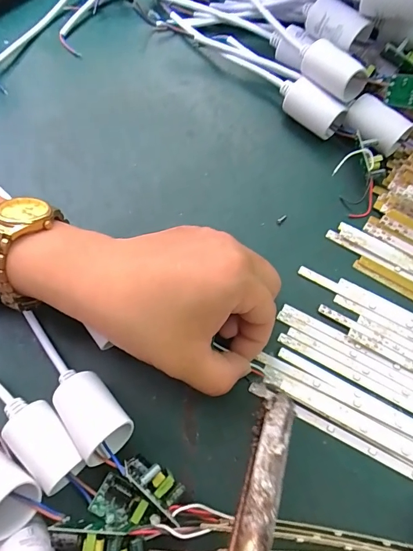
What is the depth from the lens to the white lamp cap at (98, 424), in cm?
21.6
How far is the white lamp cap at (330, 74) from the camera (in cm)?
28.0
